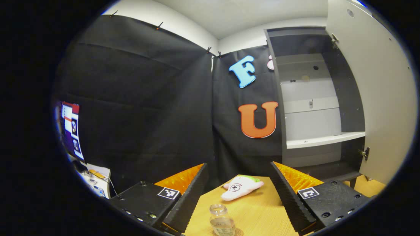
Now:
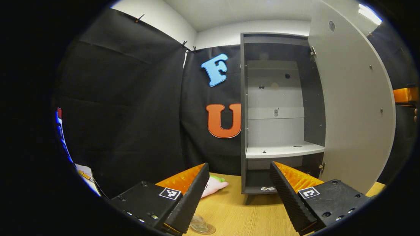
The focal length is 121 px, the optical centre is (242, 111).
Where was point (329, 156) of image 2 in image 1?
[369, 141]
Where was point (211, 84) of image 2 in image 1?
[241, 86]
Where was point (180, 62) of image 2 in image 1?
[208, 66]
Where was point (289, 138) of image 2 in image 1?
[327, 130]
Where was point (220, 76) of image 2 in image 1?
[249, 76]
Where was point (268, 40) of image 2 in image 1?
[290, 32]
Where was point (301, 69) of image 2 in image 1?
[327, 59]
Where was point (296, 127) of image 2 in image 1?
[333, 118]
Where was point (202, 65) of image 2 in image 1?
[230, 68]
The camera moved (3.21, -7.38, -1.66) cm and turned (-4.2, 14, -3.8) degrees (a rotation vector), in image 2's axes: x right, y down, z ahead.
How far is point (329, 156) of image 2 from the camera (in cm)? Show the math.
Match in image 1: (369, 141)
Lens distortion: too large to triangulate
Estimated depth ≈ 33.9 cm
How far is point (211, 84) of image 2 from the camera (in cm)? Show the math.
Match in image 1: (241, 86)
Lens distortion: too large to triangulate
Estimated depth ≈ 96.6 cm
